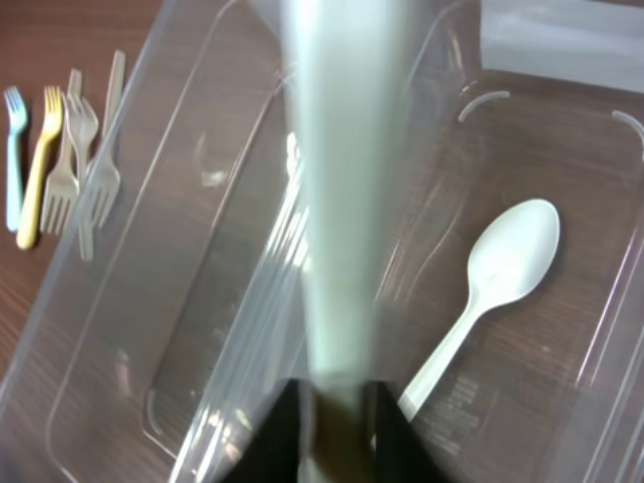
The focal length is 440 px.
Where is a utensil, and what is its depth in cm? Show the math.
Location: (52, 121)
Edges: (26, 248), (57, 87)
Size in the image = sqrt((57 - 26)^2 + (248 - 87)^2) = 164 px
Real size ≈ 16.2 cm
Depth = focal length * real size / size in the image = 440 * 16.2 / 164 = 43.5 cm
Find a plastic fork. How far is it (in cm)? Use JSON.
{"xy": [16, 112], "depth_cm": 44.5}
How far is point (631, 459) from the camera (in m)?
0.197
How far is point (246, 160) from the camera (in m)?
0.318
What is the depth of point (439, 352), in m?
0.238
